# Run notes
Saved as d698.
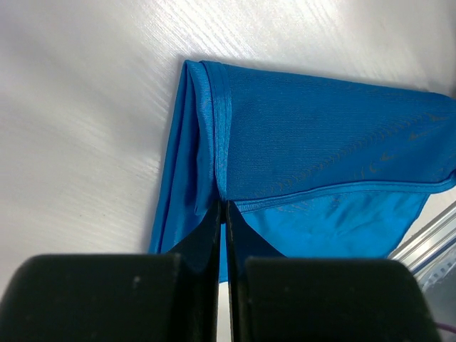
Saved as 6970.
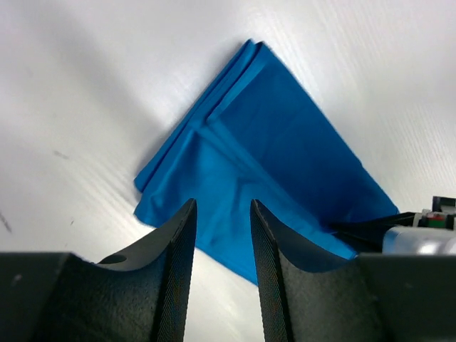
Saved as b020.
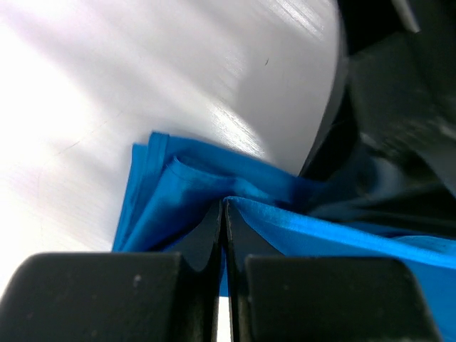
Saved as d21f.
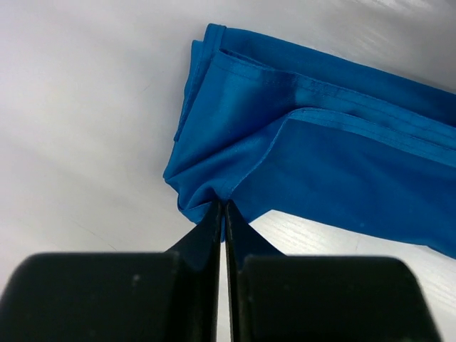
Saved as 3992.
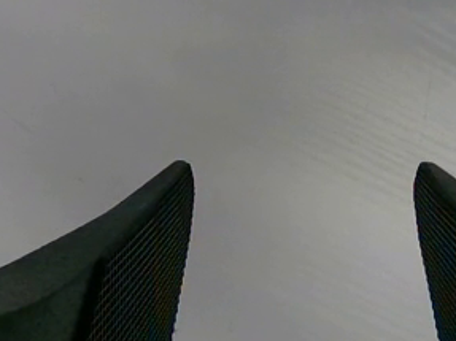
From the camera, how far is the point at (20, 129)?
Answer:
Roughly 28.7 centimeters
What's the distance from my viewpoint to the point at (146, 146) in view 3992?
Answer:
Roughly 27.6 centimeters
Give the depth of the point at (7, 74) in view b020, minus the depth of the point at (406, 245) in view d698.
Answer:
-16.9 centimeters
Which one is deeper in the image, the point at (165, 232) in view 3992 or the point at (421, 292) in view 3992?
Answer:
The point at (421, 292) in view 3992
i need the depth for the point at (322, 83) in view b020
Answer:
Roughly 15.6 centimeters
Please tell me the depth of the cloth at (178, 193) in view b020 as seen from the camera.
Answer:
Roughly 15.1 centimeters
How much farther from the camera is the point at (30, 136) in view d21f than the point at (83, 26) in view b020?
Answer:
4.5 centimeters
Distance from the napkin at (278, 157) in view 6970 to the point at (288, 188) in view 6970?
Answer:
Roughly 3.4 centimeters
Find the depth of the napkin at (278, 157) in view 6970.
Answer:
Roughly 25.1 centimeters
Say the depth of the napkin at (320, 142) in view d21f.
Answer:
Roughly 15.5 centimeters
